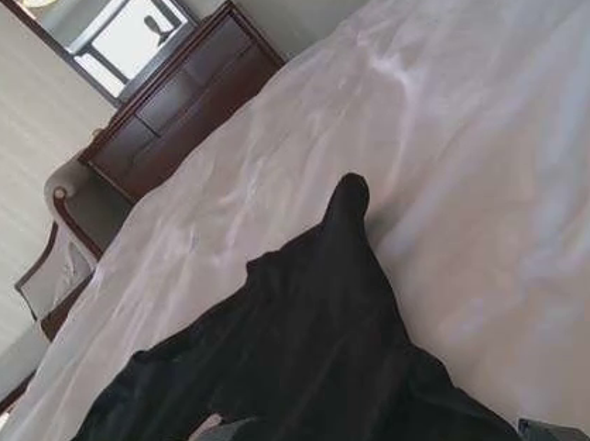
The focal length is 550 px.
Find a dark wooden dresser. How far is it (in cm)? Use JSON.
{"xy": [220, 66], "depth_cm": 269.9}
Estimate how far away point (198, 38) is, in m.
2.622
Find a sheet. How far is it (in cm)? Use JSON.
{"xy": [582, 137], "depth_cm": 31.5}
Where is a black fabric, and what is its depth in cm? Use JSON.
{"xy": [305, 354], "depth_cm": 36.6}
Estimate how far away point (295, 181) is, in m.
0.631
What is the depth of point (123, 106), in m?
2.760
